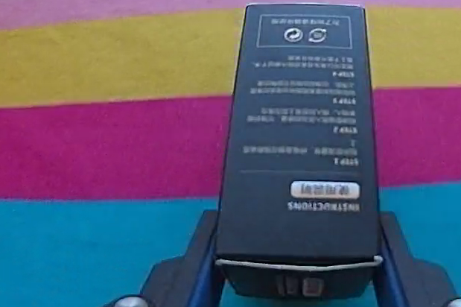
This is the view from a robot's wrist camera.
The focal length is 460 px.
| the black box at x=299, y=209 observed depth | 10.4 cm |
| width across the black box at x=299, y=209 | 3.7 cm |
